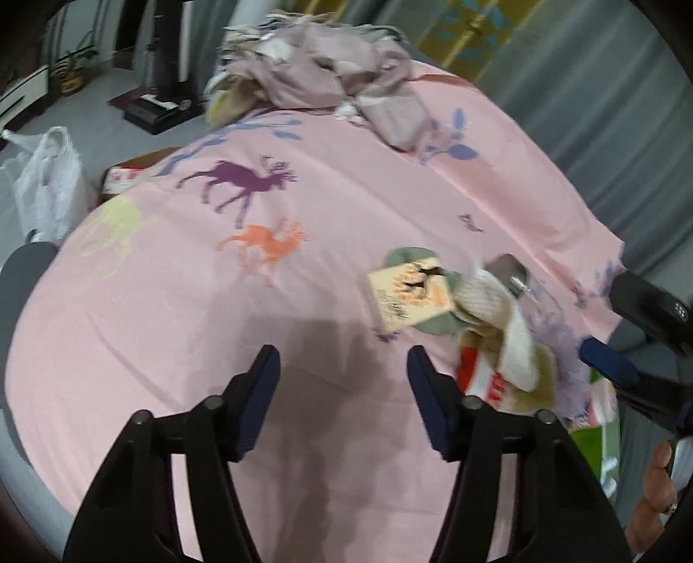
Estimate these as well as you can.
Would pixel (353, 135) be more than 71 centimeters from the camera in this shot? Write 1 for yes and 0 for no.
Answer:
0
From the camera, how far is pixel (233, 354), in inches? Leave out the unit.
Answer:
6.2
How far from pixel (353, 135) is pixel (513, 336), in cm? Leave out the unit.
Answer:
36.5
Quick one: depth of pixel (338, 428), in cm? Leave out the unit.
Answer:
16.4
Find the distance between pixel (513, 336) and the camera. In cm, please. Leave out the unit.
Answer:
18.2
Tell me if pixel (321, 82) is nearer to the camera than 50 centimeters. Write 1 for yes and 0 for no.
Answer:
1
